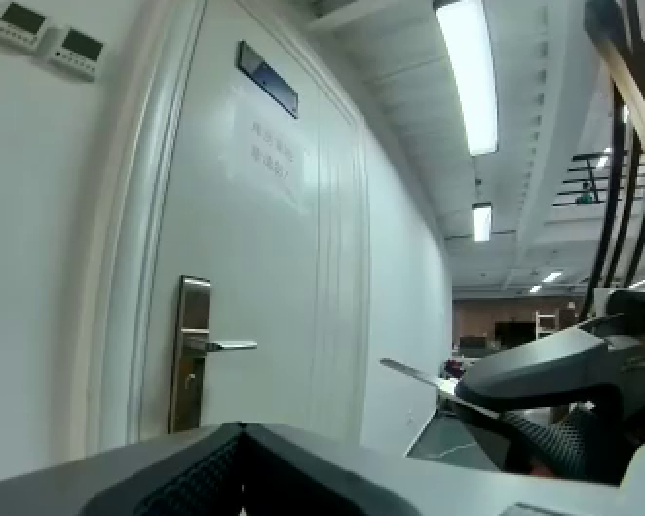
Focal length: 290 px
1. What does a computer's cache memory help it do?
Reach frequently used data faster
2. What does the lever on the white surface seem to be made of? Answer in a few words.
Shiny metal
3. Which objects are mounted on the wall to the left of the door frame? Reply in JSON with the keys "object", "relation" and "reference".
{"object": "two small control panels with dark screens", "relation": "left of", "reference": "door frame"}
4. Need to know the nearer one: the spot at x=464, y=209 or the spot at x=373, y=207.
the spot at x=373, y=207
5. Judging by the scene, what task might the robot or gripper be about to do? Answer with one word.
Opening
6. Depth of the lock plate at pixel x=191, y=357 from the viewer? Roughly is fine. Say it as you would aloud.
four hundred eighty millimetres
